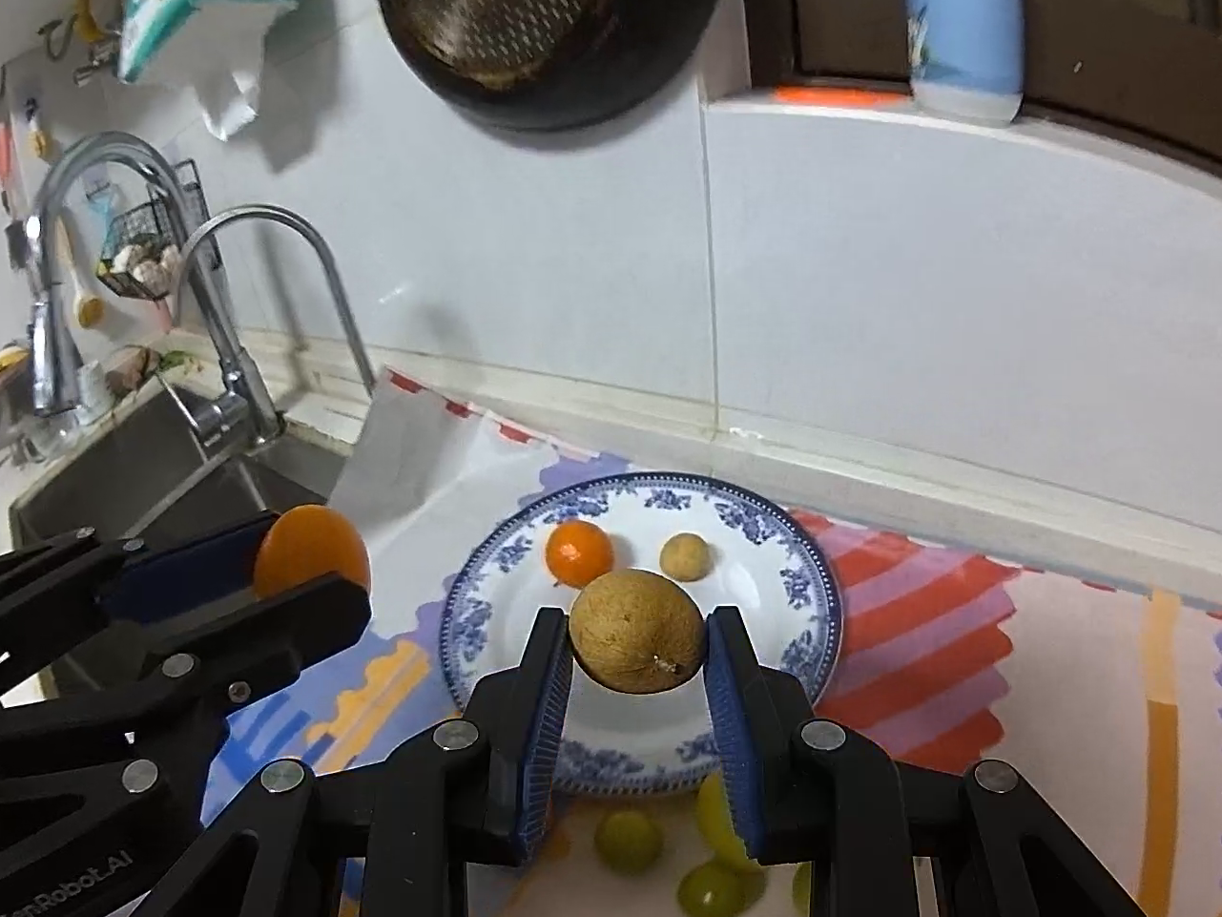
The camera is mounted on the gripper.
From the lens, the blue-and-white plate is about 0.250 m away.
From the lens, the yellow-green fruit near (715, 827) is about 0.192 m away.
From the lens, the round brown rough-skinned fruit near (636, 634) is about 0.109 m away.
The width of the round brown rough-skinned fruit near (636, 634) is 0.026 m.
